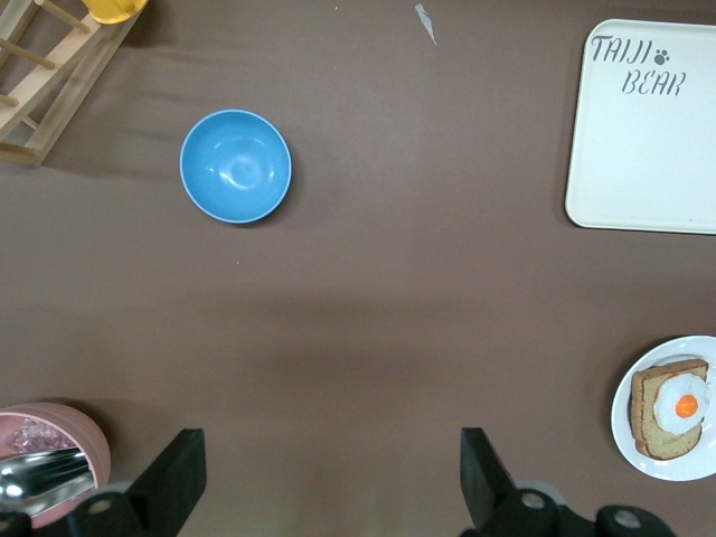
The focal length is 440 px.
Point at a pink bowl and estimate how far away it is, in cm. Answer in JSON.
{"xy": [65, 418], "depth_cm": 56.1}
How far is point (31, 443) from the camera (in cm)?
59.2
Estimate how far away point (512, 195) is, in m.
0.586
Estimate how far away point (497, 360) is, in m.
0.623
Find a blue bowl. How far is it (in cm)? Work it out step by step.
Location: (235, 161)
Edges: (236, 110), (236, 223)
Span in pixels = 223 - 110 = 113 px
Physical span ≈ 13.5 cm
Distance from the camera = focal length · physical span / span in pixels = 440 · 13.5 / 113 = 52.6 cm
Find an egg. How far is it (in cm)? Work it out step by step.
Location: (685, 394)
Edges: (667, 431), (695, 375)
Span in pixels = √((695 - 667)² + (431 - 375)²) = 63 px
Physical span ≈ 8.8 cm
Distance from the camera = focal length · physical span / span in pixels = 440 · 8.8 / 63 = 61.5 cm
